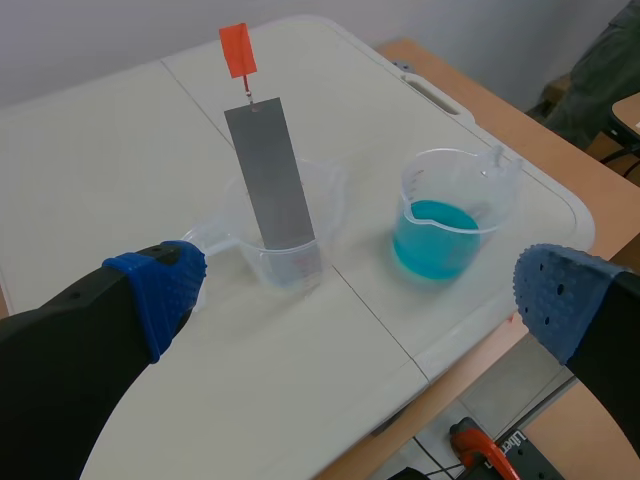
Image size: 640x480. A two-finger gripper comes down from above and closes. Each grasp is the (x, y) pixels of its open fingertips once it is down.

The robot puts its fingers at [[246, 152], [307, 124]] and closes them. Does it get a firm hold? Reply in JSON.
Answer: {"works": false, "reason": "slips"}

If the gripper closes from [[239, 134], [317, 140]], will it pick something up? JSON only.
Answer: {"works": false, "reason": "finger_hits_object"}

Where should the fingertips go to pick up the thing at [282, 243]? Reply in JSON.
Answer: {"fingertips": [[208, 146], [303, 128]]}

